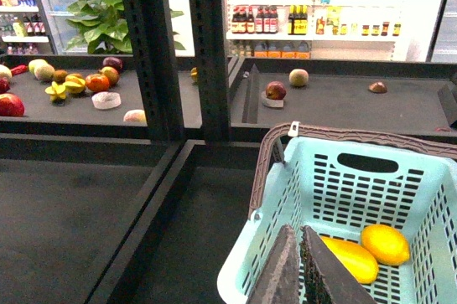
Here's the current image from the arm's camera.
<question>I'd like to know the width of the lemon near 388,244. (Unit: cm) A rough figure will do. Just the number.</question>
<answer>8</answer>
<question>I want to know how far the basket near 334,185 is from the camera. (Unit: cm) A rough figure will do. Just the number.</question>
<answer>63</answer>
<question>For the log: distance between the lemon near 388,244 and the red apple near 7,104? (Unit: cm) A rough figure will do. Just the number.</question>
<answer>123</answer>
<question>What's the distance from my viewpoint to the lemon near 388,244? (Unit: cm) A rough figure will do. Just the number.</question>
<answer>56</answer>
